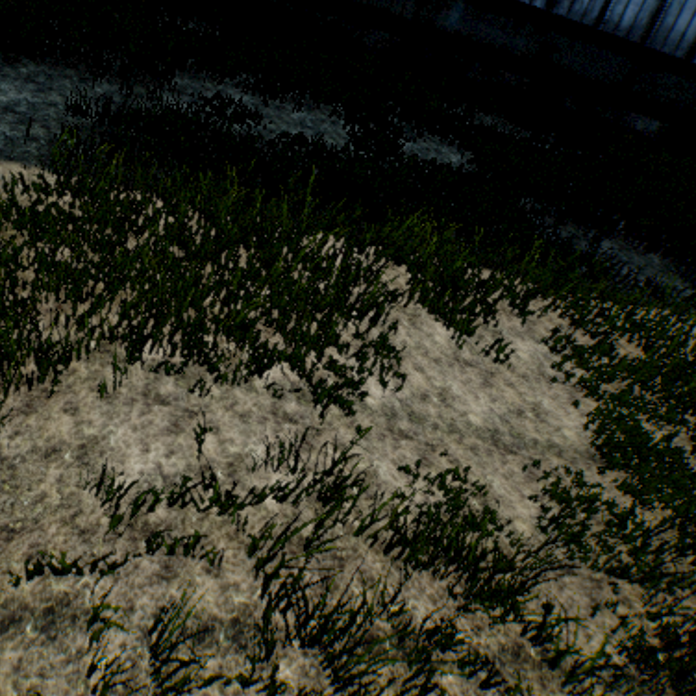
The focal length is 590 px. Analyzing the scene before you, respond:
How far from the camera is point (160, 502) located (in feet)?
11.8

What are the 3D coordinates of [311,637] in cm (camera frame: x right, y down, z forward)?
(-23, 155, 351)

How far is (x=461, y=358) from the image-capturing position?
6.19 metres

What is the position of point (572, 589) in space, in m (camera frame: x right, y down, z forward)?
(1.52, 1.63, 4.69)

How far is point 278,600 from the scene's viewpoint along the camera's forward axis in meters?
3.60

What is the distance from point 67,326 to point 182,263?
57.1 inches

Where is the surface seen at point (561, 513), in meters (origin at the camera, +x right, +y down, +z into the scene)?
(1.63, 1.25, 5.19)

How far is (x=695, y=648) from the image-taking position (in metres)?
4.44

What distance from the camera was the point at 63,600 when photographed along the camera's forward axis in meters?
3.16

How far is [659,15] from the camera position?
14.9m

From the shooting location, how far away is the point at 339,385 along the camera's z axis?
506 centimetres

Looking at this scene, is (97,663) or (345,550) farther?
(345,550)

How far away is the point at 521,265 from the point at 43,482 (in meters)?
5.97

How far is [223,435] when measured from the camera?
4312 mm

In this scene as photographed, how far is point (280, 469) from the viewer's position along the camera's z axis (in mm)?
4328

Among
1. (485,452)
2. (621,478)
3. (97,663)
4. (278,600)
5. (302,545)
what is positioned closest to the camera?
(97,663)

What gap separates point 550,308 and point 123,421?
5.10m

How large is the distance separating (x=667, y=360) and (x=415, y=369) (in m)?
3.66

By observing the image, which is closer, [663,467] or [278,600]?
[278,600]

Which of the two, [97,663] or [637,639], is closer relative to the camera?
[97,663]

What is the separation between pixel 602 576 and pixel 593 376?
226 centimetres

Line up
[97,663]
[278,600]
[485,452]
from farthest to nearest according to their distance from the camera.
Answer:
[485,452], [278,600], [97,663]

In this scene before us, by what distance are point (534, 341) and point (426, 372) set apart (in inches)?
70.4
